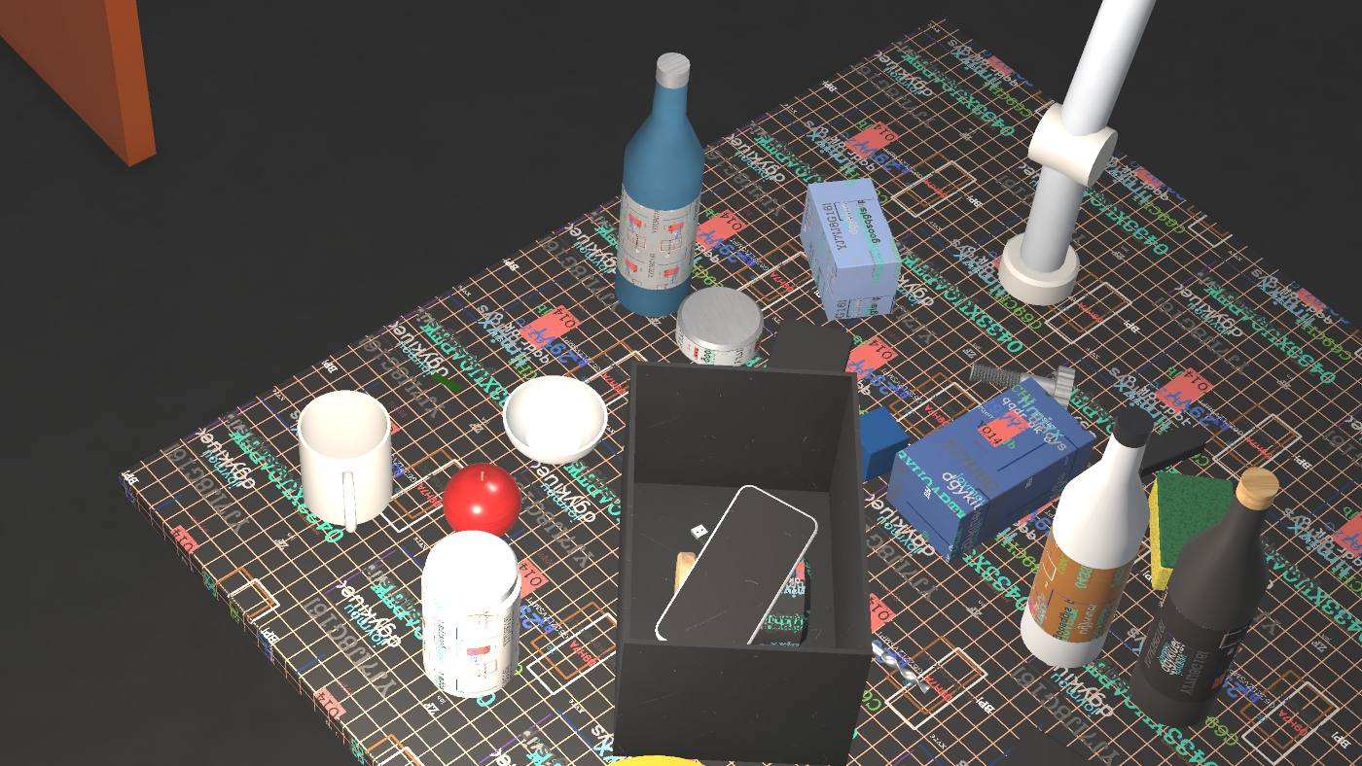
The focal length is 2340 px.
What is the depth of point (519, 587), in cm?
194.9
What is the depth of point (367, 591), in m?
2.08
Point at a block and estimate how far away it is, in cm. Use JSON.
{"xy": [1170, 449], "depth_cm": 224.1}
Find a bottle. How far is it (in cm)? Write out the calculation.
Position in the image: (661, 200)
Edge pixels: (623, 181), (700, 188)
Span in the image = sqrt((700 - 623)^2 + (188 - 181)^2) = 77 px
True span ≈ 7.3 cm
Depth = focal length * true span / span in the image = 2340 * 7.3 / 77 = 221.8 cm
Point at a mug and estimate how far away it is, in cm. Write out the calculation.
Position in the image: (345, 436)
Edge pixels: (299, 463), (391, 460)
Span in the image = sqrt((391 - 299)^2 + (463 - 460)^2) = 92 px
True span ≈ 8.1 cm
Depth = focal length * true span / span in the image = 2340 * 8.1 / 92 = 206.0 cm
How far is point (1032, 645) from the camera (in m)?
2.09
